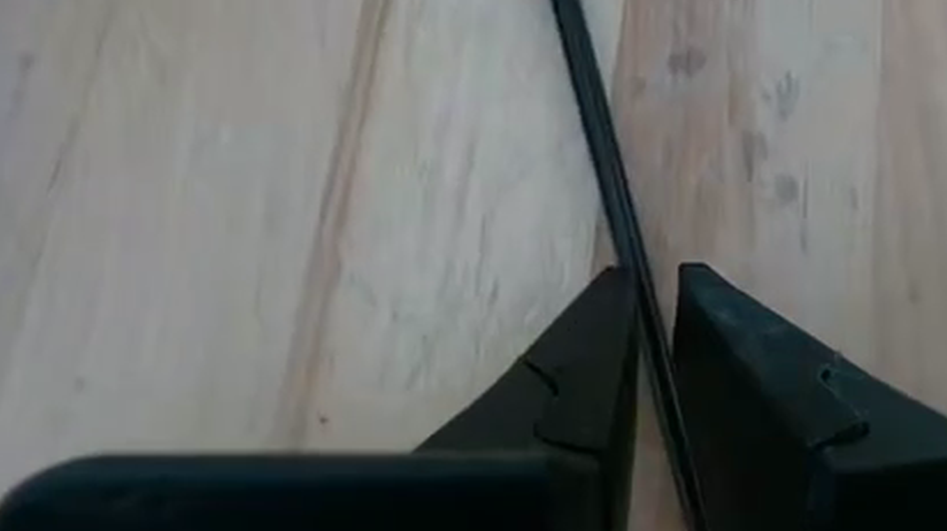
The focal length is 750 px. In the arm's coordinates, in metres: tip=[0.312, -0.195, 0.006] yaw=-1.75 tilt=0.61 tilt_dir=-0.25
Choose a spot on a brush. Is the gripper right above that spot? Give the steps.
Brush: pixel (589, 104)
Going straight down, the gripper lands at: (642, 296)
Offset right in the picture ≈ -0.008 m
Offset up in the picture ≈ 0.032 m
Picture right, in the arm's axes = (cos(yaw), sin(yaw)) = (cos(-1.75), sin(-1.75)) = (-0.178, -0.984)
Picture up, in the arm's axes = (-sin(yaw), cos(yaw)) = (0.984, -0.178)
Move = offset right × picture right + offset up × picture up = -0.008 × (-0.178, -0.984) + 0.032 × (0.984, -0.178) = (0.033, 0.002) m
New position = tip + move = (0.312, -0.195) + (0.033, 0.002) = (0.345, -0.193) m
Distance to move = √(0.033² + 0.002²) = 0.033 m
Lined up (within 0.02 m)? 0.033 ≥ 0.02, so no
